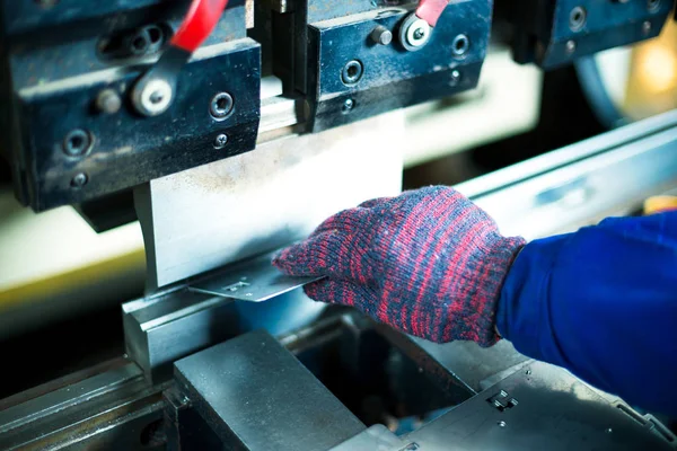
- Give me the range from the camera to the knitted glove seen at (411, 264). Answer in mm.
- About 965mm.
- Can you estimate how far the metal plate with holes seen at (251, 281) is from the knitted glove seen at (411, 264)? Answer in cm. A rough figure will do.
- About 16cm.
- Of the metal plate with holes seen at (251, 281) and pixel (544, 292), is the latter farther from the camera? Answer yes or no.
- No.
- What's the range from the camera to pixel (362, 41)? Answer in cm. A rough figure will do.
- About 100cm.
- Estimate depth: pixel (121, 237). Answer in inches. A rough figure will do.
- About 47in.
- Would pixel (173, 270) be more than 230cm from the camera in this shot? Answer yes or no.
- No.
